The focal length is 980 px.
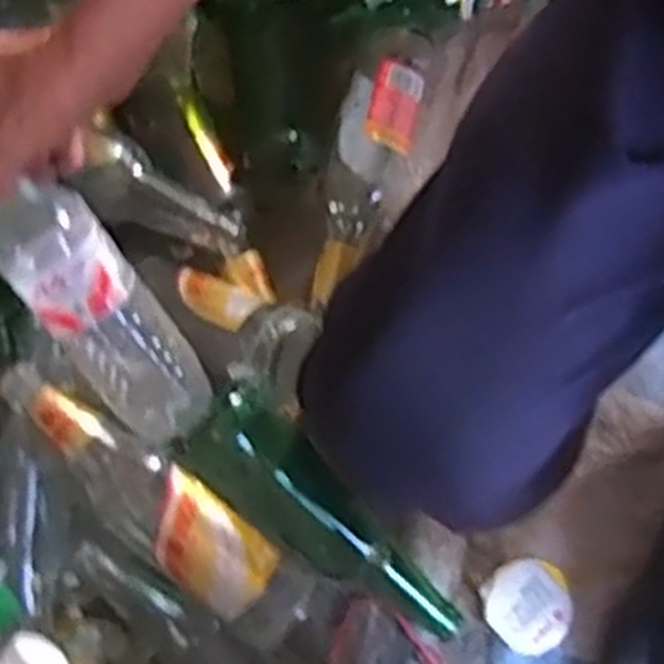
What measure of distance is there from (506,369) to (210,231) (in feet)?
1.374

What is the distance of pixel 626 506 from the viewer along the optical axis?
78.7cm

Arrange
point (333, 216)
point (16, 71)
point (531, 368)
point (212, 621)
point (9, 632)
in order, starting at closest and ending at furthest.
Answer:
1. point (531, 368)
2. point (16, 71)
3. point (9, 632)
4. point (212, 621)
5. point (333, 216)

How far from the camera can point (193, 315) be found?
761mm

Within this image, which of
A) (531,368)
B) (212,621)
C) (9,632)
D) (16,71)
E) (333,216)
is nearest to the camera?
(531,368)

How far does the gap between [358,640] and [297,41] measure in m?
0.502

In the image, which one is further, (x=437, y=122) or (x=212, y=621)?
(x=437, y=122)

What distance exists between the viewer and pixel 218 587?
0.692m

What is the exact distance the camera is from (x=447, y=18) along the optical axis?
0.855m

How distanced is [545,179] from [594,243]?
3.1 centimetres

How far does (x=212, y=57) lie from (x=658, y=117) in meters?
0.529

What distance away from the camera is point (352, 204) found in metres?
0.822

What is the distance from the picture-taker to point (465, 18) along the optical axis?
2.771 ft

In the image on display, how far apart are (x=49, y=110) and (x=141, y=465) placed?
271 millimetres

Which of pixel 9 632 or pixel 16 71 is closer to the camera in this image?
pixel 16 71

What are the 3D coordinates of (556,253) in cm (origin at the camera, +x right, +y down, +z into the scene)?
(8.5, -3.0, 36.3)

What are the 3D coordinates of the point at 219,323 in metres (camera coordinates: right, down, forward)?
(-0.084, -0.007, 0.749)

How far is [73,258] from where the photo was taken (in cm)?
63.1

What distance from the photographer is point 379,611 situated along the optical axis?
796 mm

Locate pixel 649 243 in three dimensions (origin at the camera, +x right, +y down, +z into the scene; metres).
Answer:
(0.129, -0.036, 0.388)

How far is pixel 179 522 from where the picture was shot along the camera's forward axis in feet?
2.278

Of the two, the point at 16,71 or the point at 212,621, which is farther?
the point at 212,621

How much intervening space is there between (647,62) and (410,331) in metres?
0.157
